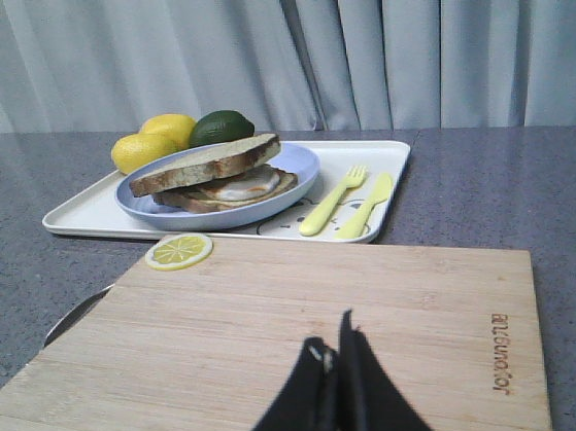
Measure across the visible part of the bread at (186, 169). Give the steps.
Physical size ≈ 16.6 cm
Opposite edges: (129, 184), (279, 146)
Size in pixels = √((279 − 129)² + (184 − 146)²) = 155 px
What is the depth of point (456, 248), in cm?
40.1
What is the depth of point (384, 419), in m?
0.079
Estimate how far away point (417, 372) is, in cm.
29.2
